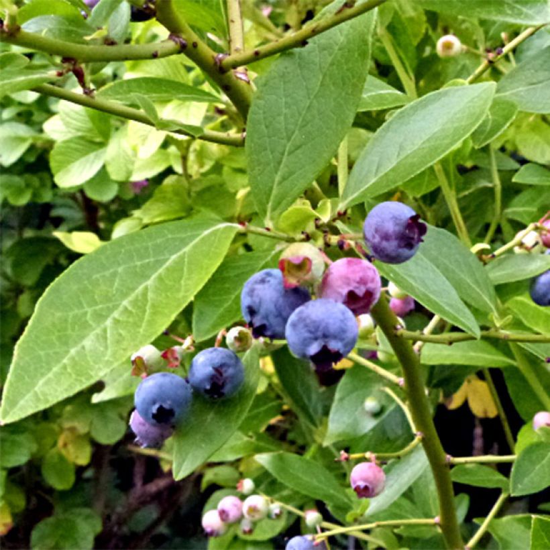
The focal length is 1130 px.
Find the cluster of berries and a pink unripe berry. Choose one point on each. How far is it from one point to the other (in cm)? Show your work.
Cluster of berries: at (332, 291), depth: about 23.1 cm
Pink unripe berry: at (352, 284), depth: about 23.0 cm
Difference across the image: about 0.4 cm
Depth difference = 23.1 - 23.0 = 0.1 cm
Distance = sqrt(difference across the image^2 + depth difference^2) = sqrt(0.4^2 + 0.1^2) = 0.4 cm
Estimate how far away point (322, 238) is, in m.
0.246
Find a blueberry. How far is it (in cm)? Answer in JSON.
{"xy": [322, 332], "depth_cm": 22.5}
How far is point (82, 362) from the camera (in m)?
0.213
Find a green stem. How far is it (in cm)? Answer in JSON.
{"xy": [131, 114], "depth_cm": 26.2}
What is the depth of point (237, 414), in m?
0.264
